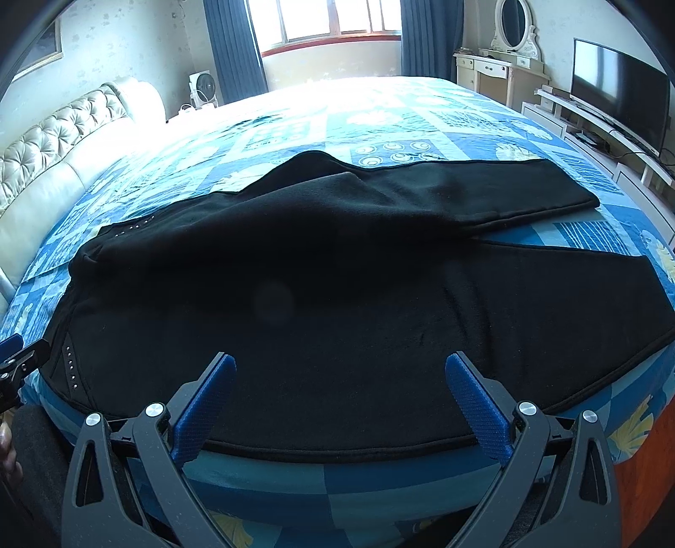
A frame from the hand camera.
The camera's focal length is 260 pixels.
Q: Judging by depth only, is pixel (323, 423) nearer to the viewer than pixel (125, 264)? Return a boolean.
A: True
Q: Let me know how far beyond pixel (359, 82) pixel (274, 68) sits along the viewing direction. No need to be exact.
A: 44 inches
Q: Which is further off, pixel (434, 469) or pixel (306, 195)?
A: Pixel (306, 195)
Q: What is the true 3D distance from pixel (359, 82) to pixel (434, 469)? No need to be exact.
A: 56 inches
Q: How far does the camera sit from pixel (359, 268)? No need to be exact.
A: 8 inches
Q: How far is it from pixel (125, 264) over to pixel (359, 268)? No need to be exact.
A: 11 inches
